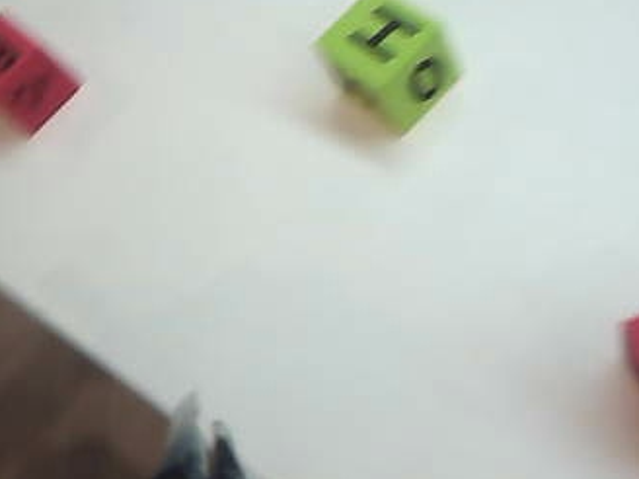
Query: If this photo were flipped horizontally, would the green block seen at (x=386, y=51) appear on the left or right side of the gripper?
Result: left
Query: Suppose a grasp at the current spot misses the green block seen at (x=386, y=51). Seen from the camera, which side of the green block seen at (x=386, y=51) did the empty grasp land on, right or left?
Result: left
